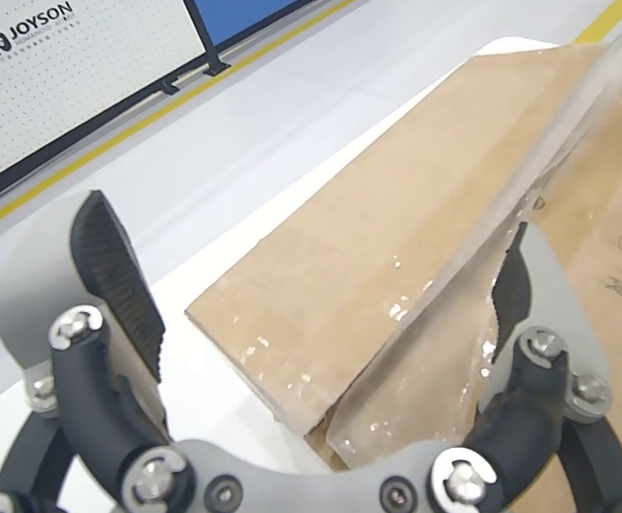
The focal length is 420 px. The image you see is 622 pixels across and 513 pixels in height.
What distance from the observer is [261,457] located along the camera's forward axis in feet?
1.131

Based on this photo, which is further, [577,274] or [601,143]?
[601,143]

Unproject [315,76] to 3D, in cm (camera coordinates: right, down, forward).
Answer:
(2.4, -92.6, 204.4)

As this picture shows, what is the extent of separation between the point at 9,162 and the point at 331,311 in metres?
2.367

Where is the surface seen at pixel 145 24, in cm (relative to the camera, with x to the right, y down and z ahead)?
(-88.3, -122.7, 205.1)

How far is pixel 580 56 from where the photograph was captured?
27.7 centimetres

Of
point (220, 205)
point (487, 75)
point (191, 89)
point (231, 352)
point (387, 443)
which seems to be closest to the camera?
point (387, 443)

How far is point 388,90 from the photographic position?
1.780 metres

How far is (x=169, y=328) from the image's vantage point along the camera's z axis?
0.450 m

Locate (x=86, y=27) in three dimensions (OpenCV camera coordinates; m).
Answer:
(-1.107, -1.117, 1.880)

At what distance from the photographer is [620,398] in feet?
0.514

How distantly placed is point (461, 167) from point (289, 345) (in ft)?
0.473

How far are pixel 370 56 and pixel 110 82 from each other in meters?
1.379

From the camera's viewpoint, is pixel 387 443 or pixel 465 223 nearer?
pixel 387 443

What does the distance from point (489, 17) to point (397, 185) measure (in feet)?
7.402

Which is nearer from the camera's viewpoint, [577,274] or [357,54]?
[577,274]

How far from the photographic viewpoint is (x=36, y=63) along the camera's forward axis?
5.977 feet

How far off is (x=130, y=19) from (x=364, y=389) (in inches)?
95.06

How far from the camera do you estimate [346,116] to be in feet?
5.680

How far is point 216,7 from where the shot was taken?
225.5 cm

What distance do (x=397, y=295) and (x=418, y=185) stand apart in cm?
8.0

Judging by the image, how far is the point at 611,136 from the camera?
23.1 centimetres

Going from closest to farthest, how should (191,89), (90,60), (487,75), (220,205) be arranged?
(487,75) < (220,205) < (90,60) < (191,89)
